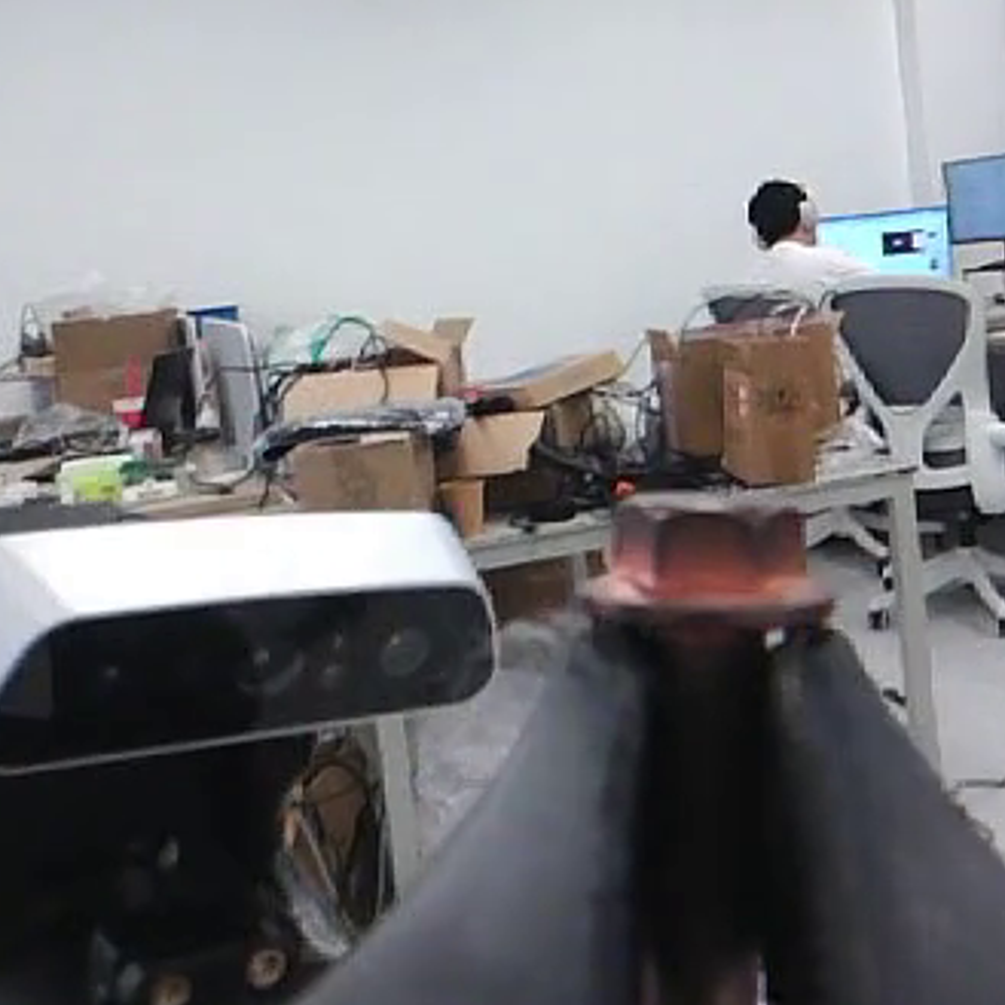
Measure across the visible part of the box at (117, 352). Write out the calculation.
True size: about 20.0 cm
Edges: (114, 317), (122, 399)
Size in the image = sqrt((122 - 114)^2 + (399 - 317)^2) = 82 px
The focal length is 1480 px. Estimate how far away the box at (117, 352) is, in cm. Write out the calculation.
Distance from the camera = focal length * true size / size in the image = 1480 * 20.0 / 82 = 361.0 cm
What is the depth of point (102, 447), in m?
3.391
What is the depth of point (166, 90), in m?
3.995
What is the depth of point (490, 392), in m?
2.552
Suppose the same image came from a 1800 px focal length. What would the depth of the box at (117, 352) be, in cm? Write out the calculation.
Distance from the camera = focal length * true size / size in the image = 1800 * 20.0 / 82 = 439.0 cm
